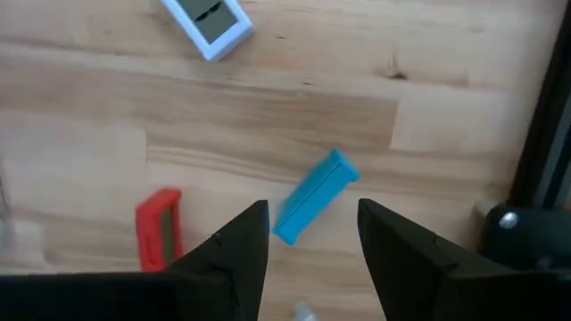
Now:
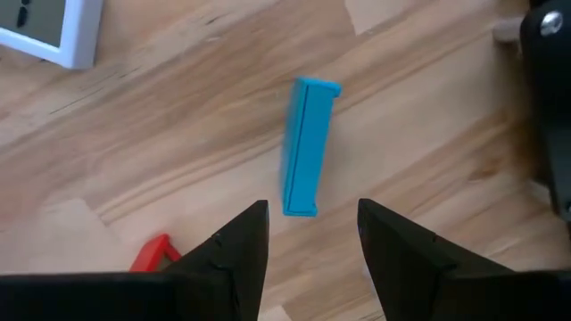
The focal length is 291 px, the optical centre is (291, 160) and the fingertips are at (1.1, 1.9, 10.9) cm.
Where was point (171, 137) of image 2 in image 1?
[232, 134]
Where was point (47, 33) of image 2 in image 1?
[209, 33]
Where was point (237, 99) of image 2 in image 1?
[289, 138]
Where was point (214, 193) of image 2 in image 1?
[231, 186]
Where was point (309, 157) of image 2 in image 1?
[313, 206]
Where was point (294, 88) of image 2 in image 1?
[329, 155]
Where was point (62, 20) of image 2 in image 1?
[224, 32]
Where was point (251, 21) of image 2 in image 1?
[331, 100]
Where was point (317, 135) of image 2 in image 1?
[326, 196]
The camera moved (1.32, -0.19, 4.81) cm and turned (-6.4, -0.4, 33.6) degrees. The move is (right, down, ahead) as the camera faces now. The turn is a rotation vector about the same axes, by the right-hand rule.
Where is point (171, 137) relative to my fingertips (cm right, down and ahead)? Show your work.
Match in image 1: (232, 134)
Lens distortion: small
Without the rotation = (232, 134) rotated by (6.4, 0.4, -33.6) degrees = (220, 140)
Parallax in x = 220 - 171 = 49 px
Pixels from centre = 220 - 291 = -71 px
Depth = (focal length * move right - pixels from centre * move ahead) / parallax = (291 * 1.32 - (-71) * 4.81) / 49 = (384.12 - (-341.51)) / 49 = 725.63 / 49 = 14.8 cm
Right of the camera = (x - centre x) * depth / focal length = (171 - 291) * 14.8 / 291 = -6.1 cm
Down from the camera = (y - centre y) * depth / focal length = (137 - 160) * 14.8 / 291 = -1.2 cm
From the fingertips = (right, down, depth) - fingertips = (-6.1, -1.2, 14.8) - (1.1, 1.9, 10.9) = (-7.2, -3.1, 3.9) cm
Would closing now pinch that exact spot? no
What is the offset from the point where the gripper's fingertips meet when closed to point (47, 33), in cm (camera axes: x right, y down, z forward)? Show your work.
Match in image 1: (209, 33)
Lens distortion: small
Without the rotation = (209, 33) rotated by (6.4, 0.4, -33.6) degrees = (139, 65)
Parallax in x = 139 - 47 = 92 px
Pixels from centre = 139 - 291 = -152 px
Depth = (focal length * move right - pixels from centre * move ahead) / parallax = (291 * 1.32 - (-152) * 4.81) / 92 = (384.12 - (-731.12)) / 92 = 1115.24 / 92 = 12.1 cm
Right of the camera: about -10.3 cm
Down from the camera: about -5.4 cm
From the fingertips = (right, down, depth) - fingertips = (-10.3, -5.4, 12.1) - (1.1, 1.9, 10.9) = (-11.4, -7.3, 1.2) cm
Would closing now pinch that exact spot? no
